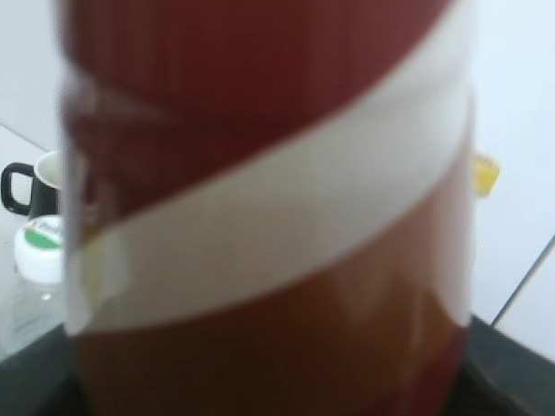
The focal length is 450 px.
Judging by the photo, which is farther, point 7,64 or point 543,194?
point 7,64

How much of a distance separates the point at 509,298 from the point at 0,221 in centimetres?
42.7

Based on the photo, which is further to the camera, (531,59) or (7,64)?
(7,64)

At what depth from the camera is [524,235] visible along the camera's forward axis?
0.335m

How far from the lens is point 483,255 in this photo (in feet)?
1.171

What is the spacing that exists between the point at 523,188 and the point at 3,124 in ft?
1.676

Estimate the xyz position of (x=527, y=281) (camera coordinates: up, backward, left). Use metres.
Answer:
(-0.056, -0.348, -0.192)

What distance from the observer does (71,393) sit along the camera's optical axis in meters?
0.072

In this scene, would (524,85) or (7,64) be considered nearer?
(524,85)

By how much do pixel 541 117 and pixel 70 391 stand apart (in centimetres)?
32.1

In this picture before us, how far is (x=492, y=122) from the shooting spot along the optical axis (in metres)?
0.315

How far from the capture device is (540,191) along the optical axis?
31.8 centimetres

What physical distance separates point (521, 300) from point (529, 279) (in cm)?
2.1

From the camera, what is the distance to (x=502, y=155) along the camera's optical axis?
320 millimetres

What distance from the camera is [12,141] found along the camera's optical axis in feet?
1.567

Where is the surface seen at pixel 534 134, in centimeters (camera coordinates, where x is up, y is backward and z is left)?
(5.0, -30.5, -17.4)

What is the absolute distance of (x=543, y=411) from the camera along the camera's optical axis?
61 millimetres
